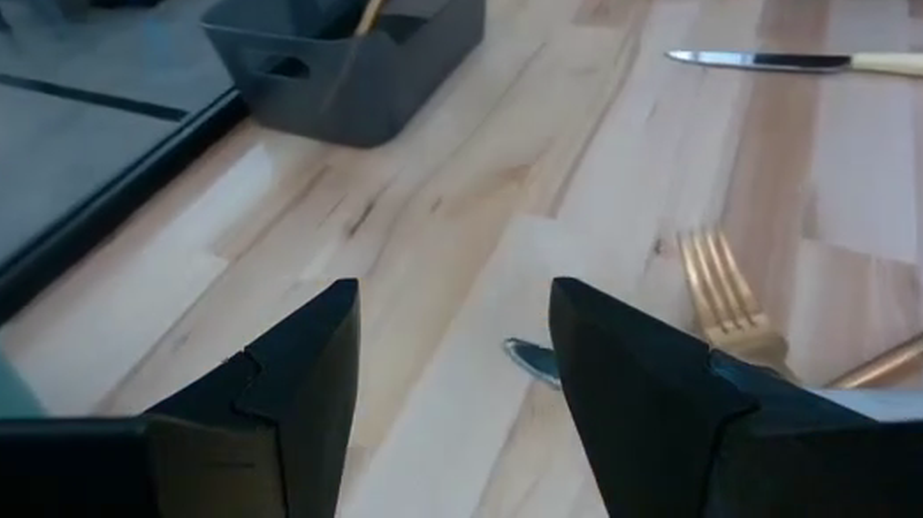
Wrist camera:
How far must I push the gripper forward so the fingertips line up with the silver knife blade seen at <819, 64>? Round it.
around 27cm
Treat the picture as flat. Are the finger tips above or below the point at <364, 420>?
above
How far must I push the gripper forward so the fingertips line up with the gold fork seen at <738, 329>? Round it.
around 11cm
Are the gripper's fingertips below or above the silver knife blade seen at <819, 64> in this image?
below
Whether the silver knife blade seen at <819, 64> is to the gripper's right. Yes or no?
yes
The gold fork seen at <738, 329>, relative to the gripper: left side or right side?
right
